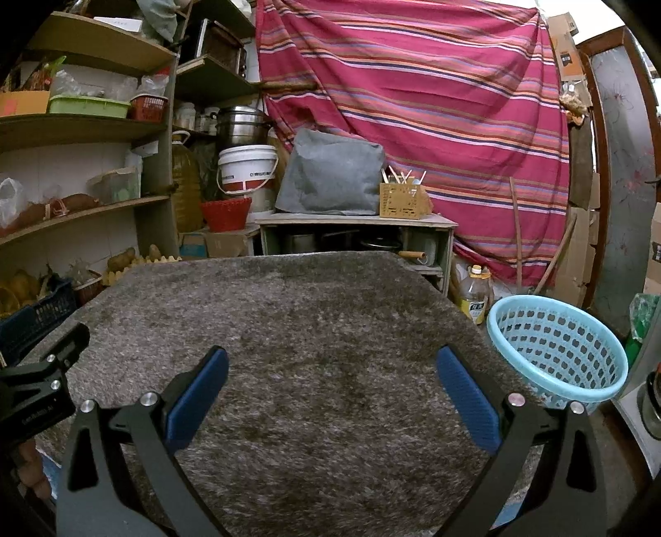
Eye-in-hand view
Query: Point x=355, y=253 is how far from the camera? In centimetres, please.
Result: 62.3
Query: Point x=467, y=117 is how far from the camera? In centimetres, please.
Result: 104.2
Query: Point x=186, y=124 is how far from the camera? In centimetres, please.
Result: 94.3
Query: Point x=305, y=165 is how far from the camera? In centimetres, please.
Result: 99.5
